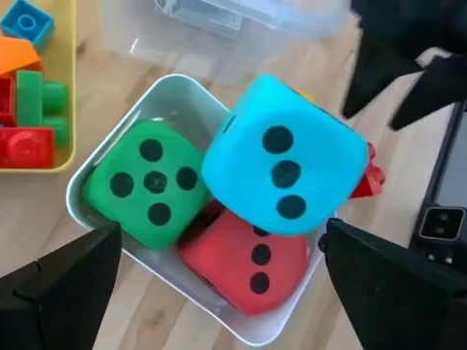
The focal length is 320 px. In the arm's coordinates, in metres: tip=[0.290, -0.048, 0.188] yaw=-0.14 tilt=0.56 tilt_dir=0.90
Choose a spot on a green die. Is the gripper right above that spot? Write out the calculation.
Green die: pixel (147, 185)
Where the gripper would land: (157, 224)
Offset right in the picture ≈ -0.007 m
Offset up in the picture ≈ 0.028 m
Picture right, in the arm's axes = (cos(yaw), sin(yaw)) = (cos(-0.14), sin(-0.14)) = (0.990, -0.140)
Picture up, in the arm's axes = (-sin(yaw), cos(yaw)) = (0.140, 0.990)
Move = offset right × picture right + offset up × picture up = -0.007 × (0.990, -0.140) + 0.028 × (0.140, 0.990) = (-0.003, 0.029) m
Goal = tip + move = (0.290, -0.048) + (-0.003, 0.029) = (0.287, -0.019) m
Distance to move = √((-0.003)² + 0.029²) = 0.029 m
Lined up (within 0.02 m)? 0.029 ≥ 0.02, so no
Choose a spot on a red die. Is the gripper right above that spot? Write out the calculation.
Red die: pixel (254, 257)
Where the gripper would land: (157, 224)
Offset right in the picture ≈ 0.076 m
Offset up in the picture ≈ -0.026 m
Picture right, in the arm's axes = (cos(yaw), sin(yaw)) = (cos(-0.14), sin(-0.14)) = (0.990, -0.140)
Picture up, in the arm's axes = (-sin(yaw), cos(yaw)) = (0.140, 0.990)
Move = offset right × picture right + offset up × picture up = 0.076 × (0.990, -0.140) + (-0.026) × (0.140, 0.990) = (0.072, -0.036) m
Goal = tip + move = (0.290, -0.048) + (0.072, -0.036) = (0.362, -0.084) m
Distance to move = √(0.072² + (-0.036)²) = 0.080 m
Lined up (within 0.02 m)? 0.080 ≥ 0.02, so no
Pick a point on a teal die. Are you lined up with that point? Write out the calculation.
Teal die: pixel (283, 169)
Where the gripper would land: (157, 224)
Offset right in the picture ≈ 0.062 m
Offset up in the picture ≈ 0.033 m
Picture right, in the arm's axes = (cos(yaw), sin(yaw)) = (cos(-0.14), sin(-0.14)) = (0.990, -0.140)
Picture up, in the arm's axes = (-sin(yaw), cos(yaw)) = (0.140, 0.990)
Move = offset right × picture right + offset up × picture up = 0.062 × (0.990, -0.140) + 0.033 × (0.140, 0.990) = (0.066, 0.024) m
Goal = tip + move = (0.290, -0.048) + (0.066, 0.024) = (0.356, -0.024) m
Distance to move = √(0.066² + 0.024²) = 0.070 m
Lined up (within 0.02 m)? 0.070 ≥ 0.02, so no
